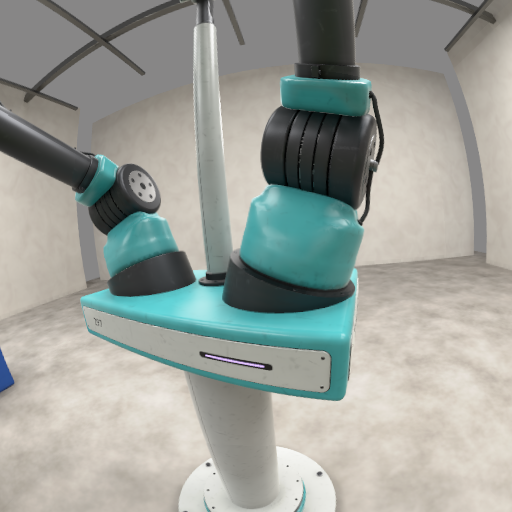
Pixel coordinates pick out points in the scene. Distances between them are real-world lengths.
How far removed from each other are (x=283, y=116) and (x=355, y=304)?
25.1 centimetres

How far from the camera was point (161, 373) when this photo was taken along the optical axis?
144.2 cm

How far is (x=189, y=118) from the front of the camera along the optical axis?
4.413 m

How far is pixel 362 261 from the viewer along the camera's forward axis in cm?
427.8

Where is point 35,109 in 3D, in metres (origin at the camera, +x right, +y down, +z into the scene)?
(-4.368, -2.902, 2.694)

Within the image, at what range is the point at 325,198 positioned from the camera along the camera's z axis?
0.864 feet

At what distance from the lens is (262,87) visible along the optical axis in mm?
4081

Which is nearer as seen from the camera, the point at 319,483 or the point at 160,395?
the point at 319,483

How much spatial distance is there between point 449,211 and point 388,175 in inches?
62.71

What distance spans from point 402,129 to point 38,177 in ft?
23.661

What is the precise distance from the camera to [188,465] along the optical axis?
0.708 meters

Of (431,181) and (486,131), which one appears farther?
(431,181)

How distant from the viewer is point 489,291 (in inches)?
74.40

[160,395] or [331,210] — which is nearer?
[331,210]

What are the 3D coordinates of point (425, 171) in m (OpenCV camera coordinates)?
(3.383, -1.687, 3.789)

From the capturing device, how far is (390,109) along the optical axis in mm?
3717

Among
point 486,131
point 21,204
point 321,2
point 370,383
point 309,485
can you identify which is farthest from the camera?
point 21,204

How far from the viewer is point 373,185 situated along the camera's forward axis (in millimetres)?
4039

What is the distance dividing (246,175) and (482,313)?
423.9 cm

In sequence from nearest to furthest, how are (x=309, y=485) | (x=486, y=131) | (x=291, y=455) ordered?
(x=309, y=485)
(x=291, y=455)
(x=486, y=131)

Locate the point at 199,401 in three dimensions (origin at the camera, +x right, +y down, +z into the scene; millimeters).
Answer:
(-103, 266, 378)

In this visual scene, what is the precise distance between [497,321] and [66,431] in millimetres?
3163

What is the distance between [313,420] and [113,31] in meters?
4.668
